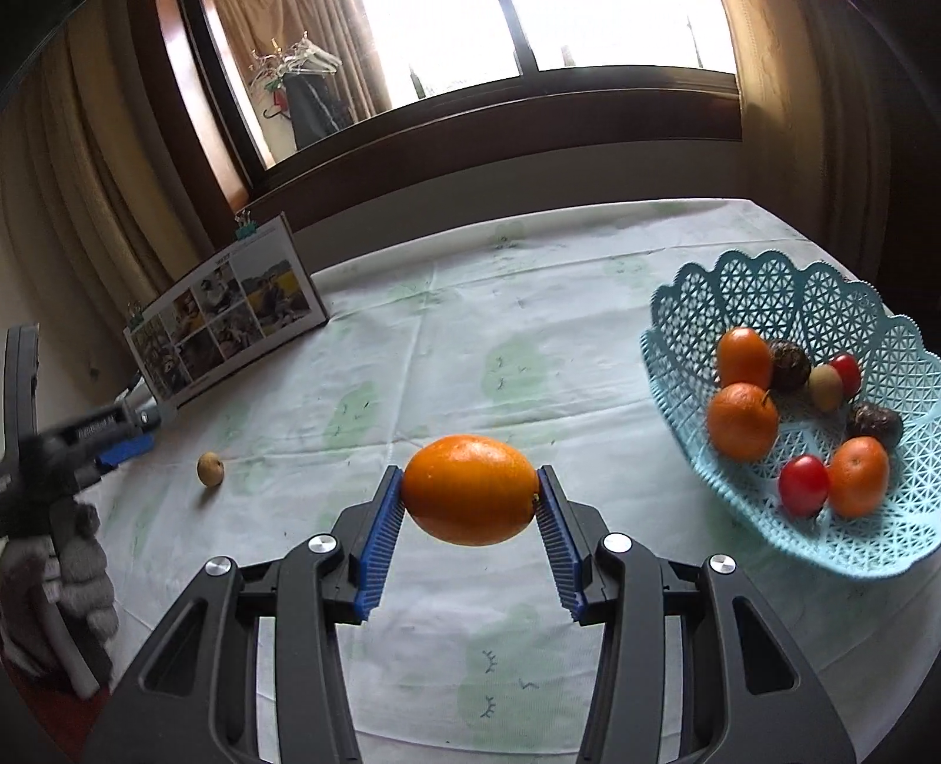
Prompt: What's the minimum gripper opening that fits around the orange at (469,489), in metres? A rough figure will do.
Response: To fit around the orange at (469,489), the fingers should spread 0.04 metres.

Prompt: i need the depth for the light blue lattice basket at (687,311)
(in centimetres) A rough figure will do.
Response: Looking through the camera, the light blue lattice basket at (687,311) is about 18 centimetres away.

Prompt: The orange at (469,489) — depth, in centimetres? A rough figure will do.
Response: The estimated depth of the orange at (469,489) from the camera is 10 centimetres.

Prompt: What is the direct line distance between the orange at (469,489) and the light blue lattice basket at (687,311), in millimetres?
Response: The vector from the orange at (469,489) to the light blue lattice basket at (687,311) has a length of 170 millimetres.

